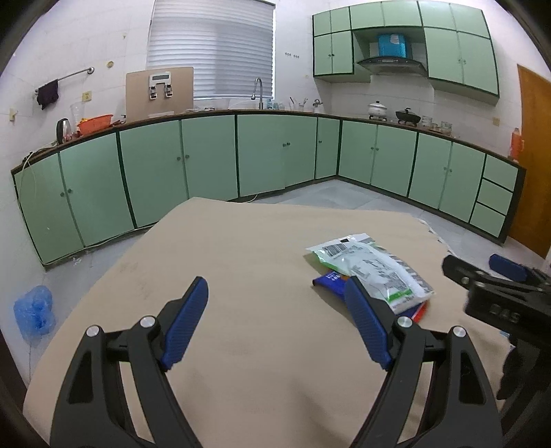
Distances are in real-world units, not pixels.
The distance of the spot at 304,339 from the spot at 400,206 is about 2.019m.
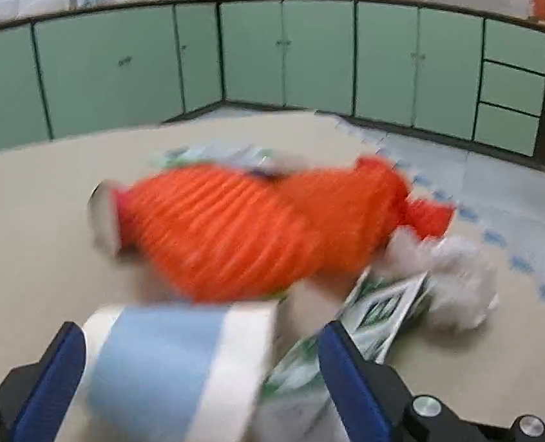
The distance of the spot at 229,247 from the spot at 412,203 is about 0.160m.
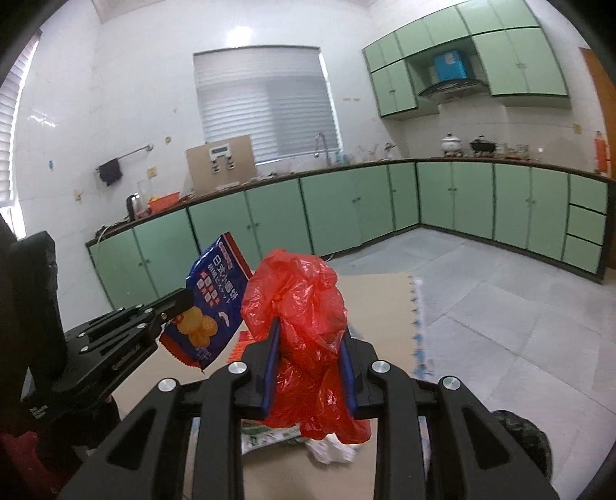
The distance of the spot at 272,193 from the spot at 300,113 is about 1.124m.
